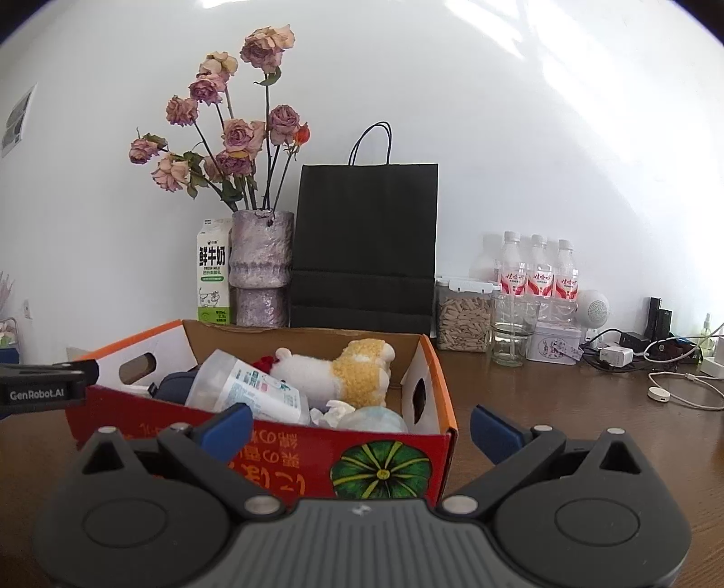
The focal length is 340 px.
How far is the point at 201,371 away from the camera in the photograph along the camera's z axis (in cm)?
21.8

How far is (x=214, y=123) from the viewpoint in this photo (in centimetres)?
67.1

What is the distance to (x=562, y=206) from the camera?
0.601 meters

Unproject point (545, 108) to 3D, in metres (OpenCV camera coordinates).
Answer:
(0.414, -0.494, 0.557)

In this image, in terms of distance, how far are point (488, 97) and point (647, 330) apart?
667 millimetres

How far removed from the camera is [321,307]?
2.001 ft

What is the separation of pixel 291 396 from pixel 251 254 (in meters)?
0.427

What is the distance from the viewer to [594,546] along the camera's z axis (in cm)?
3.7

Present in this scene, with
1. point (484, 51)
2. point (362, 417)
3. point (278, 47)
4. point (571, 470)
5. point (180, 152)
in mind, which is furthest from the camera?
point (180, 152)

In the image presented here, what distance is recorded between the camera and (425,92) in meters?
0.593

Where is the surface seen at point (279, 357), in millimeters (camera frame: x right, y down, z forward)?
(-87, 32, 346)

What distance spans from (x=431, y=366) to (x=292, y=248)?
45.0 centimetres

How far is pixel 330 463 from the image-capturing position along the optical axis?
0.612ft

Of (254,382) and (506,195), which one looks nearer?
(254,382)

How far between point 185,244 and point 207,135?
0.287 meters

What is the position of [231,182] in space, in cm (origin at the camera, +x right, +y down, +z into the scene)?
(-26.8, -29.5, 60.7)

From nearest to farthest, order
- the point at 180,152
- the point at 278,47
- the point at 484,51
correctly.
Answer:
the point at 278,47 < the point at 484,51 < the point at 180,152

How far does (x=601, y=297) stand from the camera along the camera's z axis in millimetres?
573

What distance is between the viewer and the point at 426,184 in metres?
0.533

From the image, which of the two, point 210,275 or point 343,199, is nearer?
point 343,199

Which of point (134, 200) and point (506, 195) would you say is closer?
point (506, 195)

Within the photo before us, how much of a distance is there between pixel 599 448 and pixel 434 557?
0.056 m

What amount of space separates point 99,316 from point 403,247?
3.192 ft
